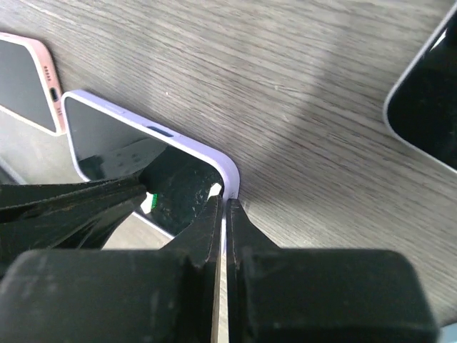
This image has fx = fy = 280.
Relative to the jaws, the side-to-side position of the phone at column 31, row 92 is 6.4 in to the left.
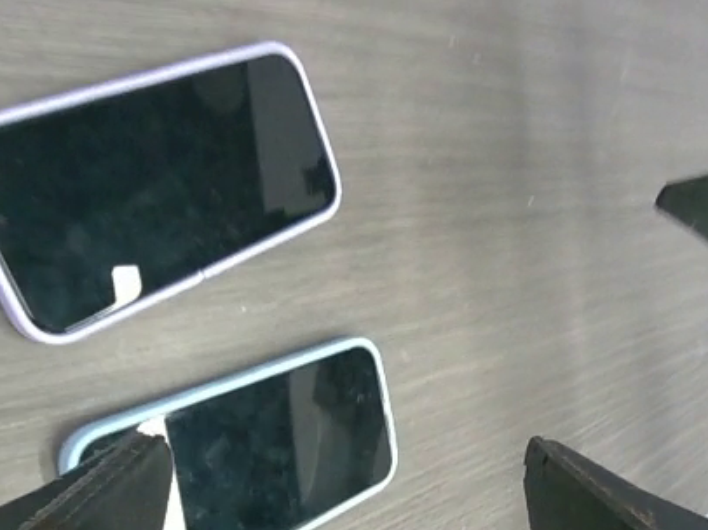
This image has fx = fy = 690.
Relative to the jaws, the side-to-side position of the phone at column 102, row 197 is 3.4 in to the left.
